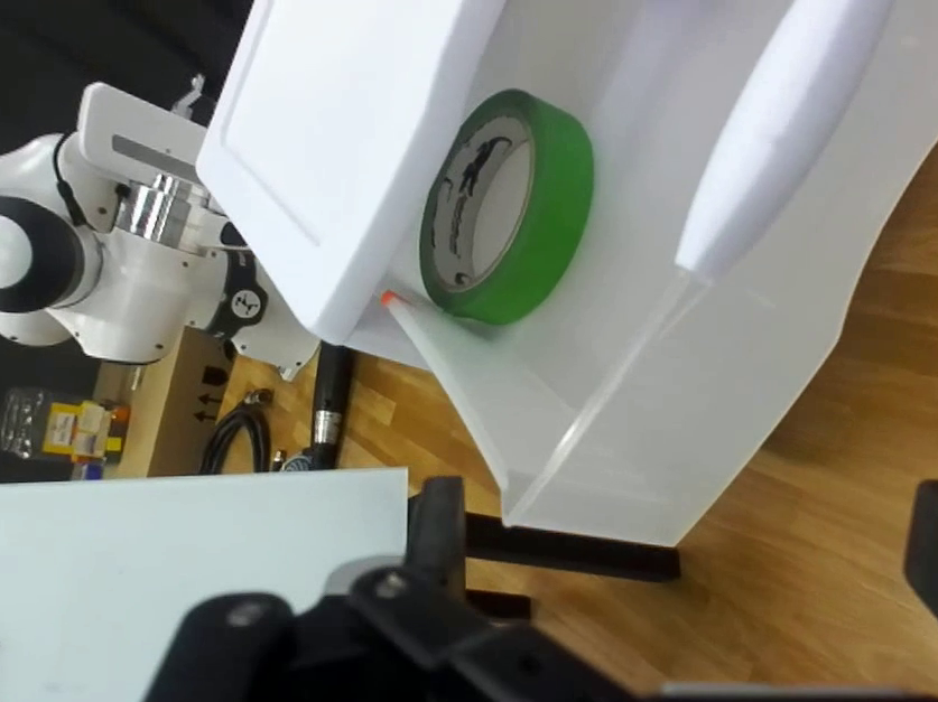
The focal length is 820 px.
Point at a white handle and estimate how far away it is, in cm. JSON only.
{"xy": [809, 71], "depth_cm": 18.9}
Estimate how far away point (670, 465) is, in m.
0.255
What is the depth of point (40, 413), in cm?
158.7
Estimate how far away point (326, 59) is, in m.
0.421
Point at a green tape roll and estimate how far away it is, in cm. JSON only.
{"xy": [495, 292], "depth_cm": 36.6}
